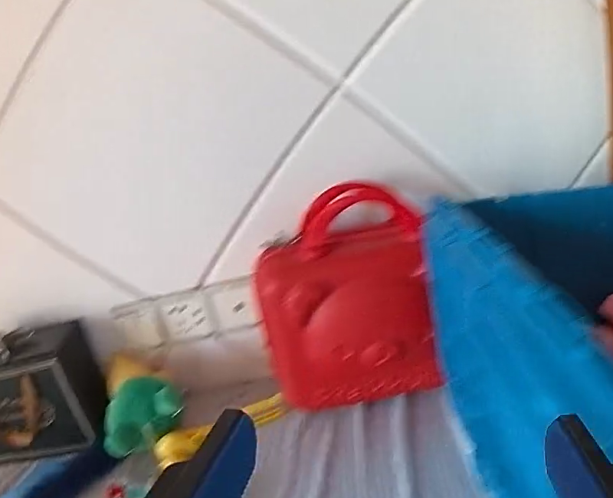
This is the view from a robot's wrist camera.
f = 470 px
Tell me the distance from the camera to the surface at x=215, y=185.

The depth is 0.667 m.

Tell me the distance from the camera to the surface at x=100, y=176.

The depth is 0.643 m.

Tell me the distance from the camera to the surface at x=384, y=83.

The depth is 0.646 m.

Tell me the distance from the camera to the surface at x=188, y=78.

The depth is 0.618 m.

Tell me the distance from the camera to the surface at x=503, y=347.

The depth is 0.280 m.

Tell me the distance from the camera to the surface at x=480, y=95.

The depth is 0.662 m.

